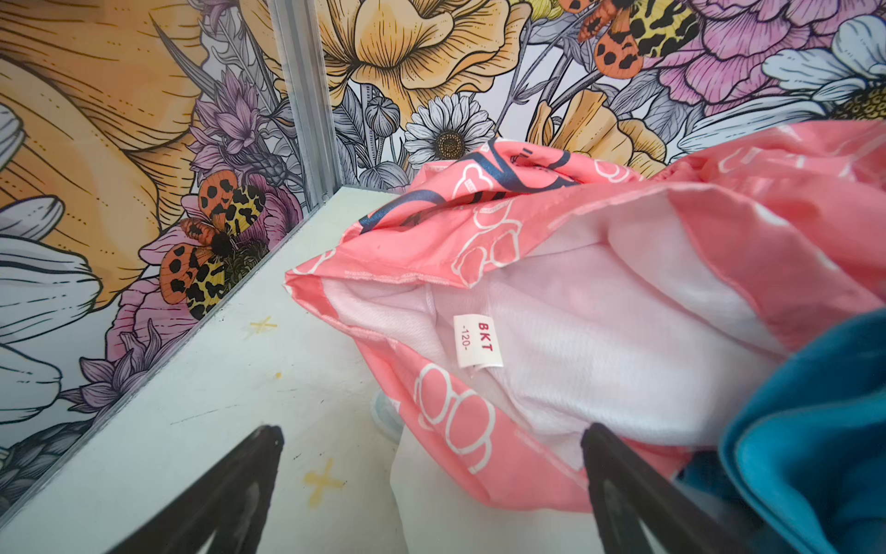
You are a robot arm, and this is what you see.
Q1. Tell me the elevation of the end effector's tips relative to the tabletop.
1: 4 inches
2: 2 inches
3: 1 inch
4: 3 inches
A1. 1

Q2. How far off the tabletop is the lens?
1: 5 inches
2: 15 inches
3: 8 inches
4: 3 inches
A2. 3

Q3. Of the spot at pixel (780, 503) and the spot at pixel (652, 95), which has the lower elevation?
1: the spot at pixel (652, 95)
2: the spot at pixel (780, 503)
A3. 2

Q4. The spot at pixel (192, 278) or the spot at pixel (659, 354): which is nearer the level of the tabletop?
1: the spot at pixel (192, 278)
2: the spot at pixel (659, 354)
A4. 1

